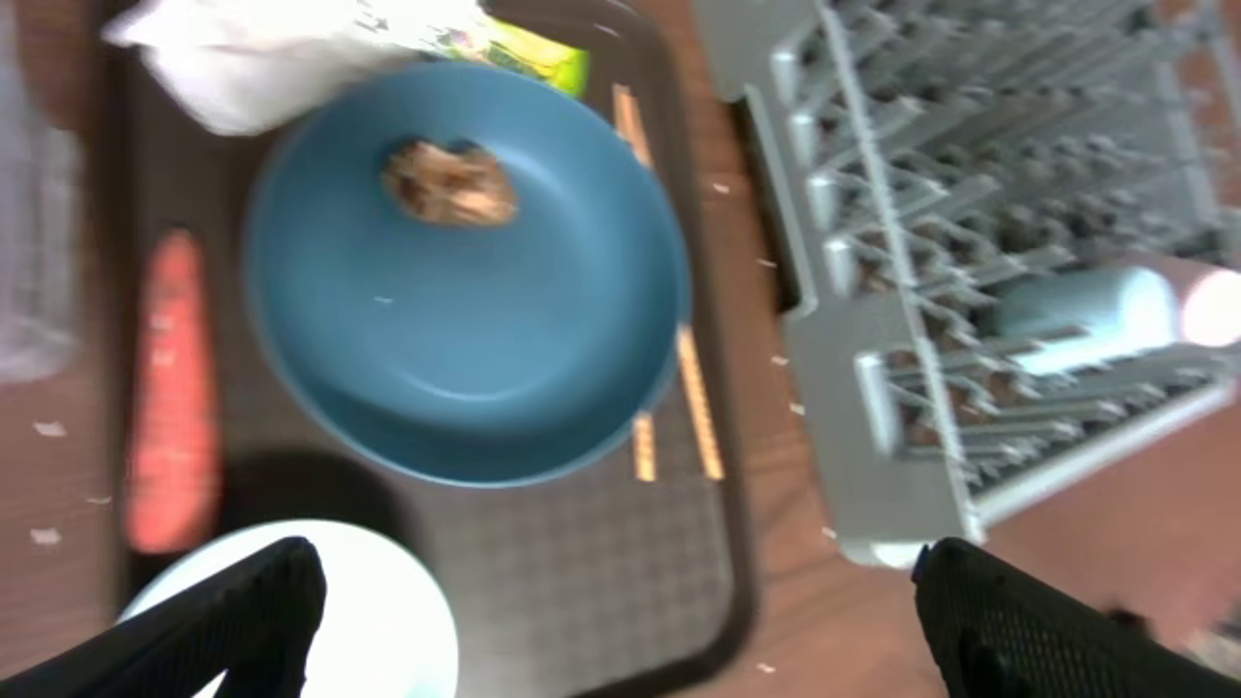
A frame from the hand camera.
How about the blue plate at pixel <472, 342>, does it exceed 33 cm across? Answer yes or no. No
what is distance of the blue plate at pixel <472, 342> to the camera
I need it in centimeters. 32.6 cm
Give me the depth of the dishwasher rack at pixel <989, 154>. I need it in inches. 20.4 in
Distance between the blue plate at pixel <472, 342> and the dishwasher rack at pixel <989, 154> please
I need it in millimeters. 454 mm
